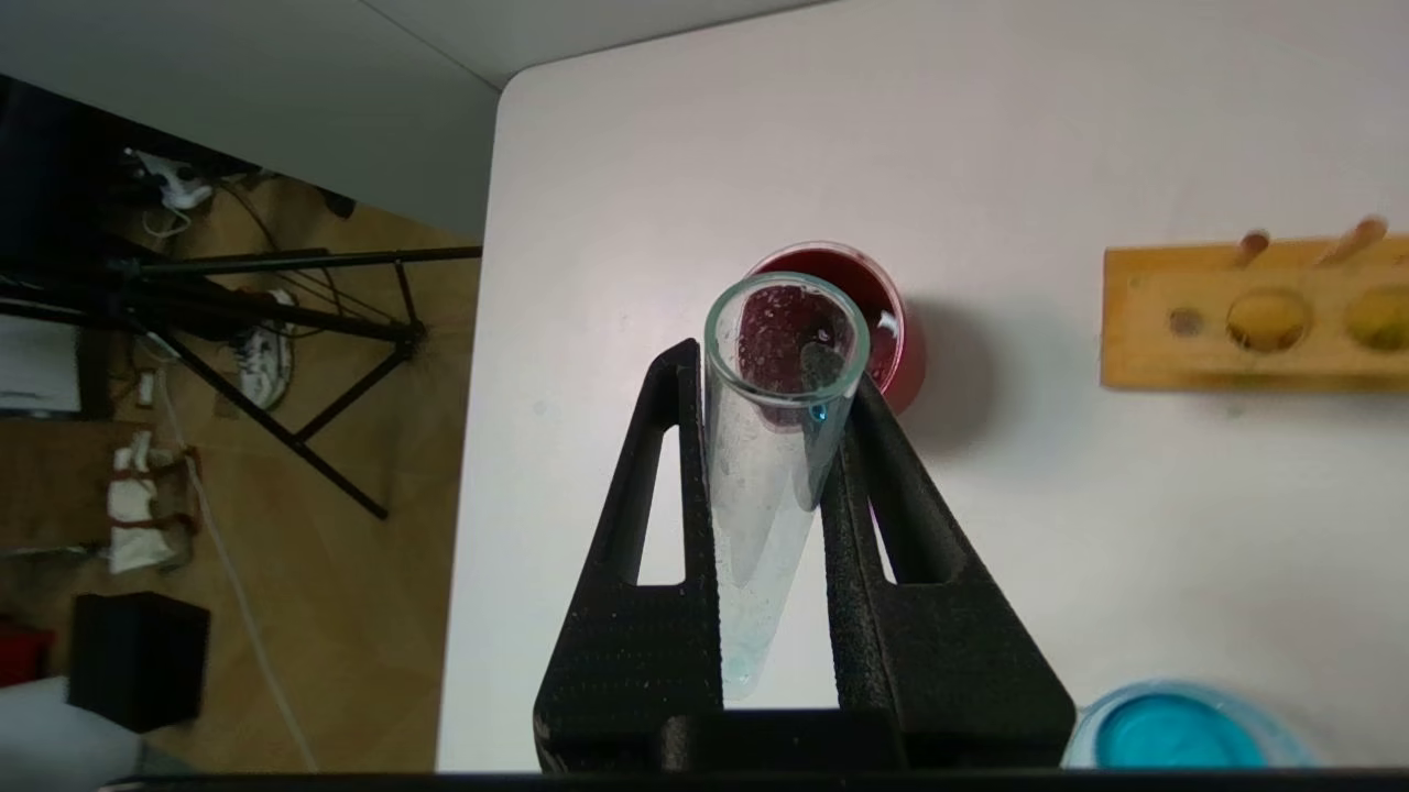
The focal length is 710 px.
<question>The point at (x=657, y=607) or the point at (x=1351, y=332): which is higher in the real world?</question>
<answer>point at (x=657, y=607)</answer>
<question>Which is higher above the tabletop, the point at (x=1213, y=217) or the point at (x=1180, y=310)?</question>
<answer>point at (x=1180, y=310)</answer>
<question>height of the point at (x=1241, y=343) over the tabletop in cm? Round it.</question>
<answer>8</answer>
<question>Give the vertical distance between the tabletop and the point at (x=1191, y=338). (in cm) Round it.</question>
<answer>9</answer>
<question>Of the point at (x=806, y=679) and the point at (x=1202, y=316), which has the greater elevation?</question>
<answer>point at (x=1202, y=316)</answer>
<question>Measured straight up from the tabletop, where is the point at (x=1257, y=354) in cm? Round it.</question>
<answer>9</answer>
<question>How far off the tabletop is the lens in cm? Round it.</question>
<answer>38</answer>
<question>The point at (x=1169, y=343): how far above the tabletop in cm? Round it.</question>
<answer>9</answer>
